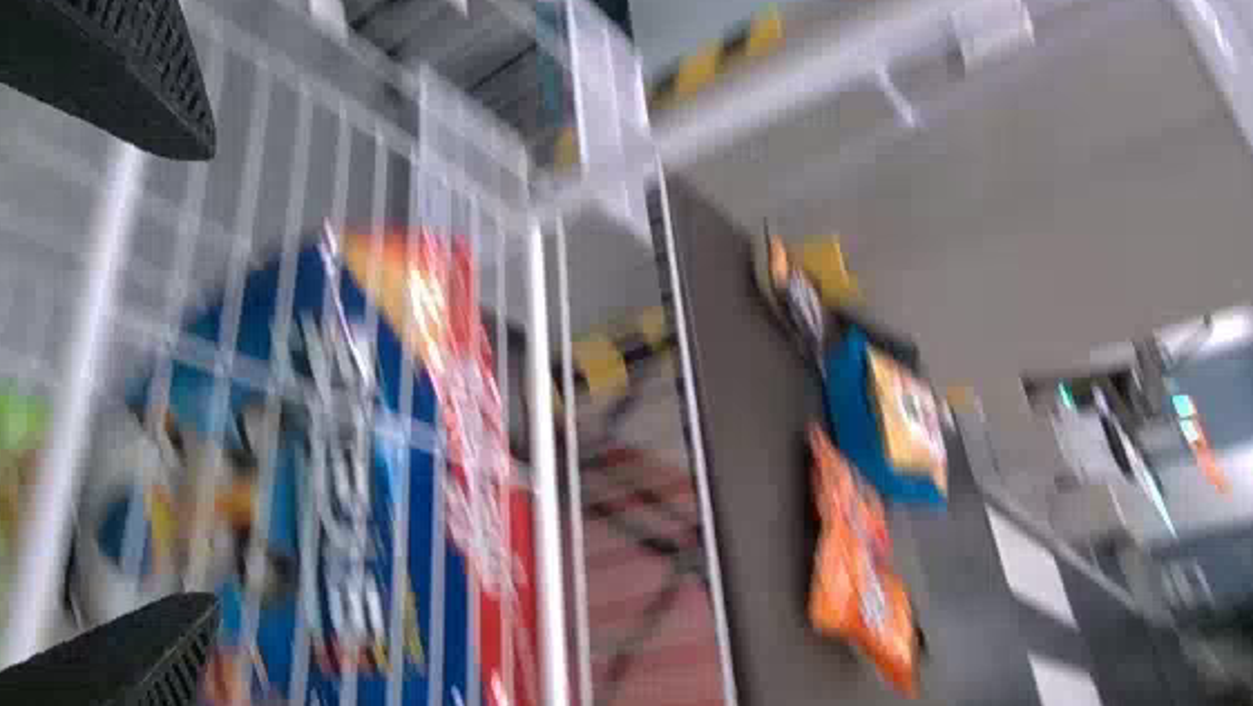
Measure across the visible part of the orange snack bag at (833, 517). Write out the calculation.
True size ≈ 34.2 cm
Edge pixels: (808, 431), (878, 672)
Size in the image = √((878 − 808)² + (672 − 431)²) = 251 px
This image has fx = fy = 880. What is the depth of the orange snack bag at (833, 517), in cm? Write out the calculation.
Distance = focal length × true size ÷ size in the image = 880 × 34.2 ÷ 251 = 119.9 cm
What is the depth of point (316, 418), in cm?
44.9
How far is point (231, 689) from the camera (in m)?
0.419
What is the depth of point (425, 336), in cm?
47.7
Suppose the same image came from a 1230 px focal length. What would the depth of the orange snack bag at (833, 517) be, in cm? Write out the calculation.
Distance = focal length × true size ÷ size in the image = 1230 × 34.2 ÷ 251 = 167.6 cm
